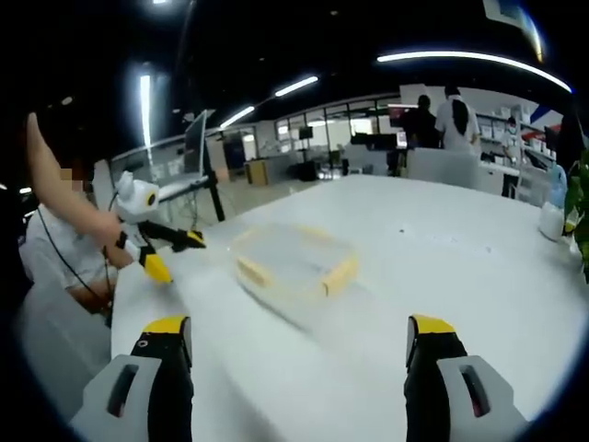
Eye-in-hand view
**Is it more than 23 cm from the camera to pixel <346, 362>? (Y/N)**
N

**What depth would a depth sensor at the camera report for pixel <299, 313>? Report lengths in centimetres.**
23.8 cm

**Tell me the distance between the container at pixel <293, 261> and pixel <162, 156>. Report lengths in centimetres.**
553.0 cm

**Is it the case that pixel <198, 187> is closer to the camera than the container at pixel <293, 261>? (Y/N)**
N

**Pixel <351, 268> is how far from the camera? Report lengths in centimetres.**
21.1 cm

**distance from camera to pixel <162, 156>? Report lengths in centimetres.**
405.8 cm

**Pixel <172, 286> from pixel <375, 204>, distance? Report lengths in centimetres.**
58.6 cm

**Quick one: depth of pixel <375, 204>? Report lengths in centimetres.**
57.8 cm

